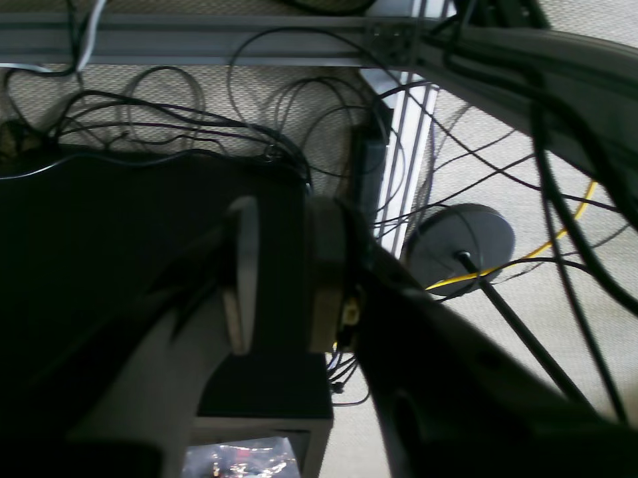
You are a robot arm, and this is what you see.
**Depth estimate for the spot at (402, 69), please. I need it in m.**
0.482 meters.

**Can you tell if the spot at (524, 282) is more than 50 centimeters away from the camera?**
Yes.

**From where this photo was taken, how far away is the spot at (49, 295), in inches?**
12.0 inches.

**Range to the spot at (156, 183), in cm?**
50.2 centimeters.

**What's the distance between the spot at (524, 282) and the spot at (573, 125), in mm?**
723 millimeters.

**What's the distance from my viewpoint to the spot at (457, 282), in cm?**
79.8 centimeters.

